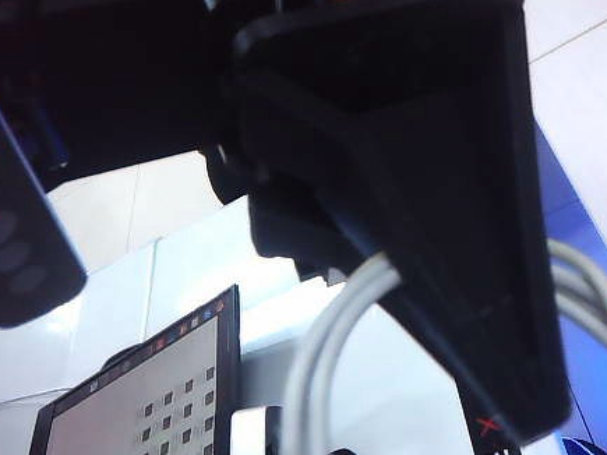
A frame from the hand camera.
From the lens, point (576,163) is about 17.3 inches away.
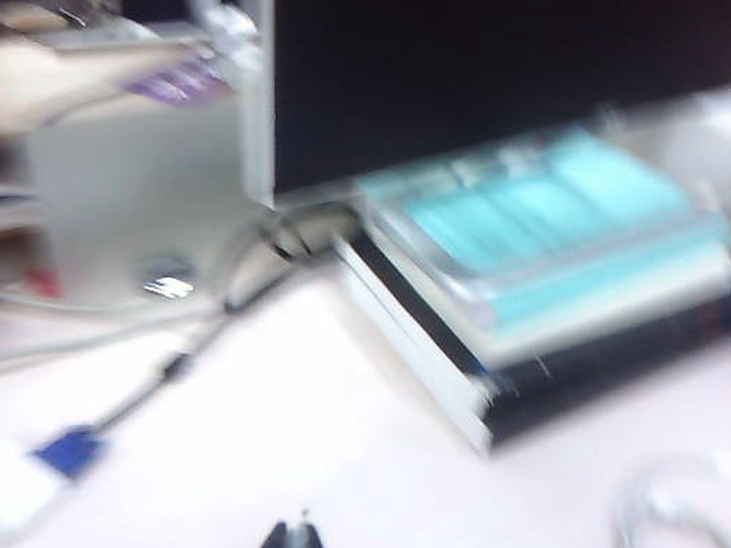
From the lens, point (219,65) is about 21.4 inches away.
